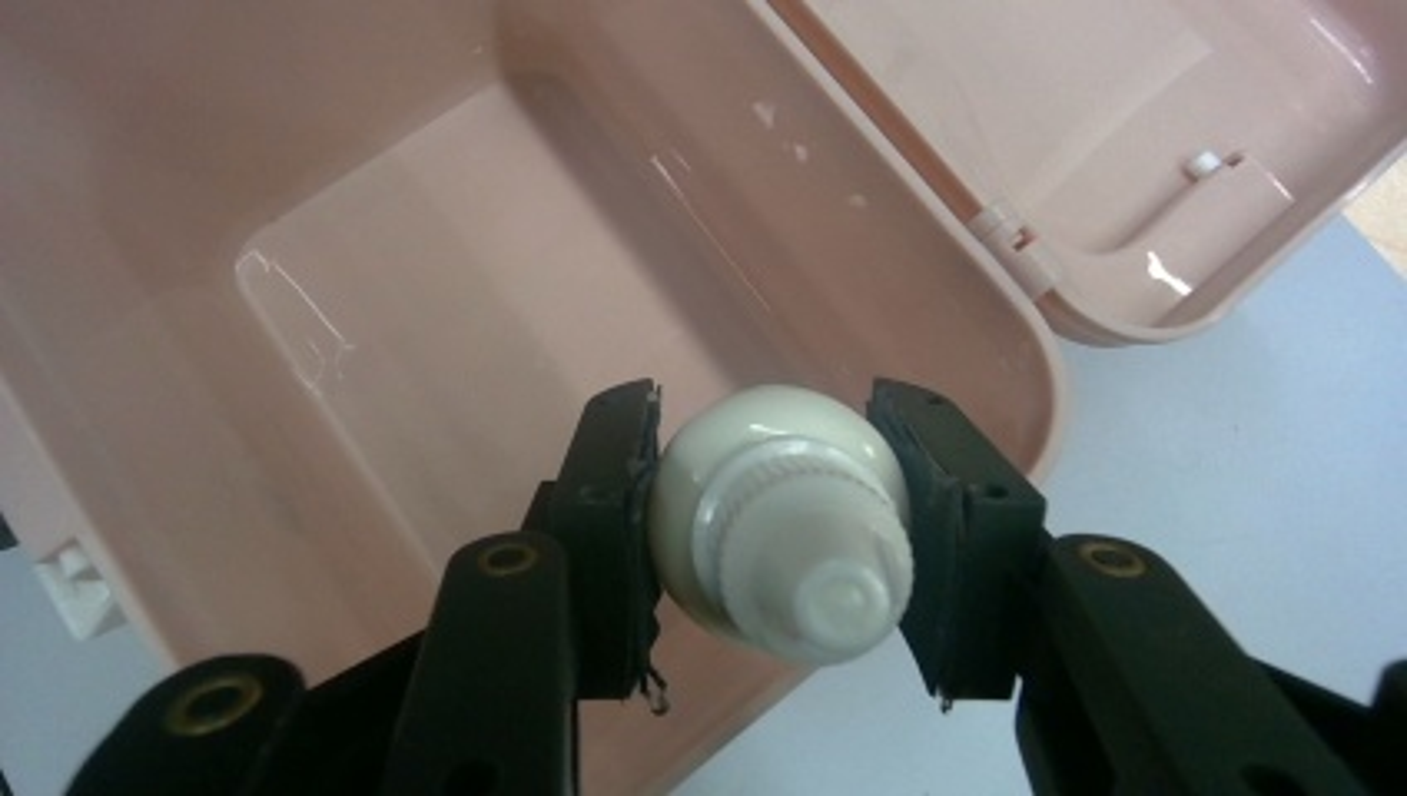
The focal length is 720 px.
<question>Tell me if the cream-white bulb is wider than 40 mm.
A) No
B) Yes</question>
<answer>A</answer>
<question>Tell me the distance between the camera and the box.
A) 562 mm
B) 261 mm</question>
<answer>B</answer>
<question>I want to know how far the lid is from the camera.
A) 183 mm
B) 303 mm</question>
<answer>A</answer>
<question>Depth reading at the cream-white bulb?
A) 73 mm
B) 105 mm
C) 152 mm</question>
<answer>A</answer>
